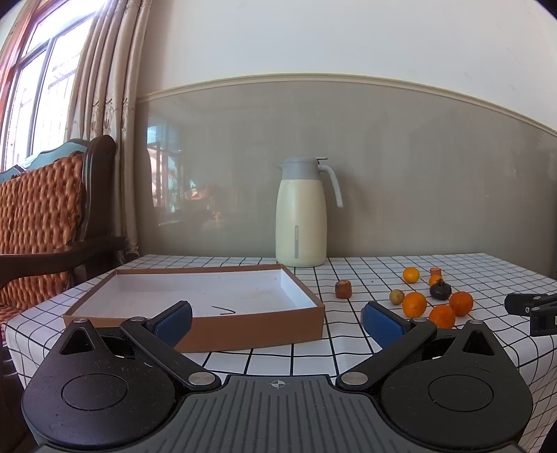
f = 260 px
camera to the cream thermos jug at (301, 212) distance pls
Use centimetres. It's about 61.8 cm away.
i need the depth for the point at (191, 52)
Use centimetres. I'd estimate 71.9 cm.
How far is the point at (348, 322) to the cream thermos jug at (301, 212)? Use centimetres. About 32.7 cm.
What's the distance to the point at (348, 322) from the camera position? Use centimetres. Close to 35.0 cm.
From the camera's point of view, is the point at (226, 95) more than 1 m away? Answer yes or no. no
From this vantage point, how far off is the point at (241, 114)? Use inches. The depth is 28.8 in.
